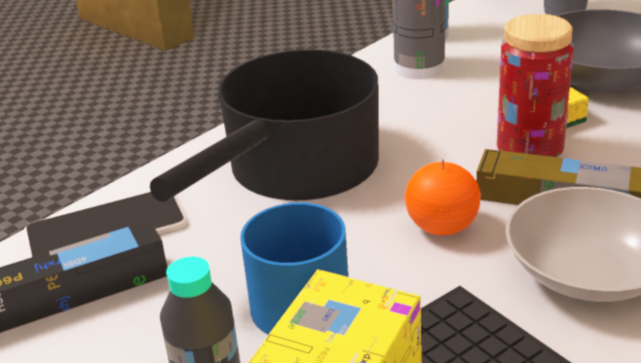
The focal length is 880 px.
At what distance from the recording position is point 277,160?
34.95 inches

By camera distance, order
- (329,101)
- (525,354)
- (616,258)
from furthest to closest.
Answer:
(329,101) > (616,258) > (525,354)

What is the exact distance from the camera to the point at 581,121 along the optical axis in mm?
1005

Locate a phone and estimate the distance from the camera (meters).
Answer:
[103, 222], 0.888 meters

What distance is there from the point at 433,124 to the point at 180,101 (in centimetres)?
175.5

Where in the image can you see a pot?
(296, 145)

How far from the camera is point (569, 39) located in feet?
2.869

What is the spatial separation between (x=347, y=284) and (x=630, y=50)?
0.763 m

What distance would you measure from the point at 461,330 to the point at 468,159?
0.291 metres

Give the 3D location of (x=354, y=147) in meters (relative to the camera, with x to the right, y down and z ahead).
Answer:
(0.034, -0.035, 0.900)

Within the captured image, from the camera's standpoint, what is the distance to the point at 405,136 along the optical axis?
1.009m

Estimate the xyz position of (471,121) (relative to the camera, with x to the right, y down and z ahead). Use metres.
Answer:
(0.177, -0.071, 1.029)

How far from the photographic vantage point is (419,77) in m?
1.127

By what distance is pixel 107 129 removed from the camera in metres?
2.562

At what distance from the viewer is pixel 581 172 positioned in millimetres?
857

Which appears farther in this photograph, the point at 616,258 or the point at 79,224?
the point at 79,224

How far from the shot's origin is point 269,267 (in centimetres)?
70.0

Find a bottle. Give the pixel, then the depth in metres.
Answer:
[419, 10], 1.077 metres

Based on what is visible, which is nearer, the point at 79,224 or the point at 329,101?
the point at 79,224

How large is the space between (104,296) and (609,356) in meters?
0.438
